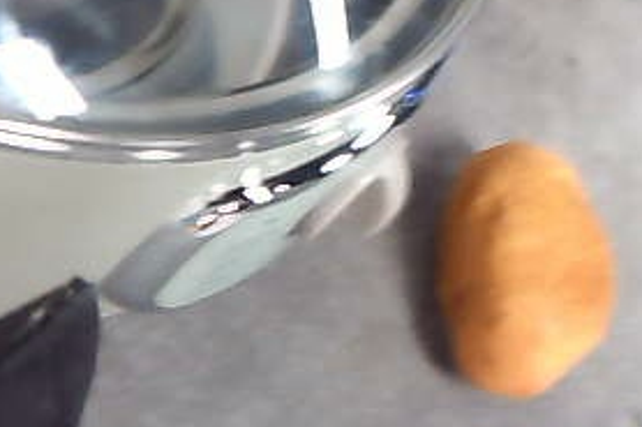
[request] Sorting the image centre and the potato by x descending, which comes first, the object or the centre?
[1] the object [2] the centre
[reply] 1
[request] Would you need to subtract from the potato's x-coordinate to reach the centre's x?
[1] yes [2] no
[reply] 1
